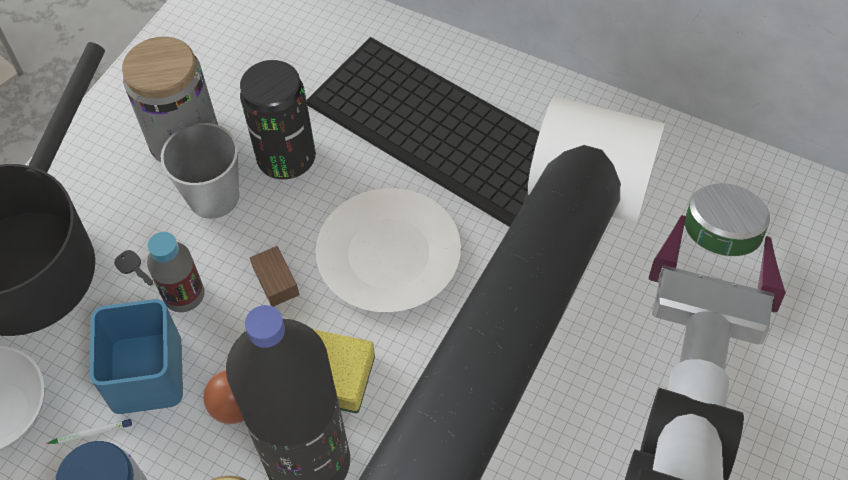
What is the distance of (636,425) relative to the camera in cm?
115.3

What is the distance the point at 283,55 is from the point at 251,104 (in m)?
0.237

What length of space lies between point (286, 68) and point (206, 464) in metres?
0.440

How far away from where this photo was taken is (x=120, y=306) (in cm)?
115.7

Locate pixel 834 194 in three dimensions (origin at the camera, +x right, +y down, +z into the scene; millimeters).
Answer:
(483, -54, 1298)

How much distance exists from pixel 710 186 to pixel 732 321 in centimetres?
18.8

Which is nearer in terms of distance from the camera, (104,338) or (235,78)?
(104,338)

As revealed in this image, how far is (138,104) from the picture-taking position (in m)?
1.243

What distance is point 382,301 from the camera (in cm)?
122.4

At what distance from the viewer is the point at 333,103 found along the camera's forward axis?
136.7cm

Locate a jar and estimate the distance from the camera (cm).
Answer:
(277, 119), 122.4 cm

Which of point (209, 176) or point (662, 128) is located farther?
point (209, 176)

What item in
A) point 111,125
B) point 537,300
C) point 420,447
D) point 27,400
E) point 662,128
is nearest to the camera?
point 420,447

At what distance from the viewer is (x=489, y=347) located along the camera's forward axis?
2.329ft

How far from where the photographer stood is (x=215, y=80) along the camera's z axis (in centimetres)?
141.3

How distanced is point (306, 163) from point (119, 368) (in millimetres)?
322

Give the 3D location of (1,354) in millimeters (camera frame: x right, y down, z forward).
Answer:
(-453, 123, 1180)

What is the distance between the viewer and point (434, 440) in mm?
654

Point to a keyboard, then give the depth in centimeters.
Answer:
(432, 127), 134.3 centimeters
